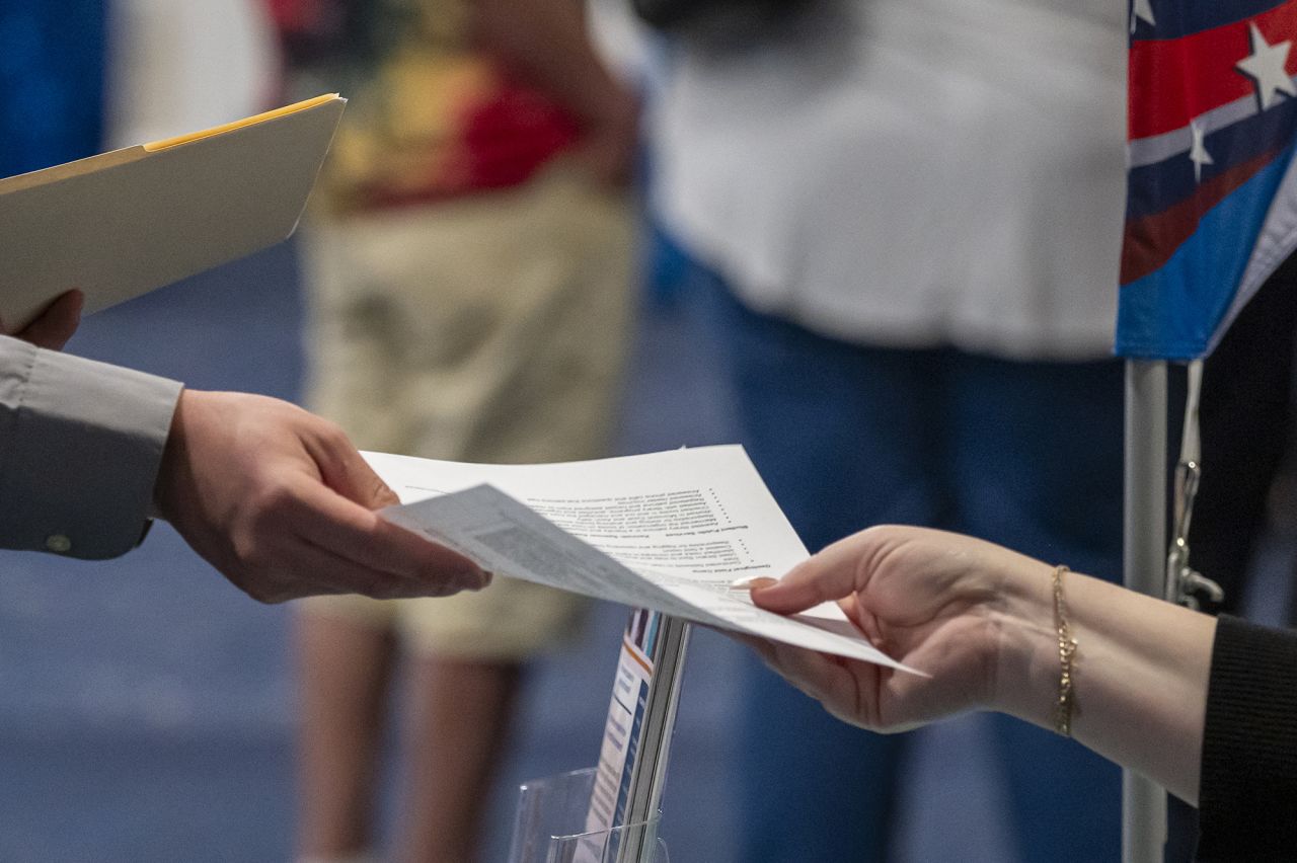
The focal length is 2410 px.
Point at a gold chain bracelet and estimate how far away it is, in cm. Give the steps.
Pixel: (1064, 657)
Edge pixels: (1060, 564), (1066, 736)
Span in pixels = sqrt((1066 - 1060)**2 + (736 - 564)**2) = 172 px
Actual span ~ 6.2 cm
Distance from the camera = focal length * actual span / span in pixels = 2410 * 6.2 / 172 = 86.9 cm
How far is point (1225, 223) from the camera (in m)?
0.897
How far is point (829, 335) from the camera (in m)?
1.202
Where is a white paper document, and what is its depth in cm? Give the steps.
Pixel: (625, 535)
Edge pixels: (369, 462), (906, 668)
Span in pixels = sqrt((906 - 369)**2 + (668 - 462)**2) = 575 px
Actual span ~ 20.2 cm
Distance from the camera = focal length * actual span / span in pixels = 2410 * 20.2 / 575 = 84.7 cm
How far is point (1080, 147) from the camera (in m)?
1.102
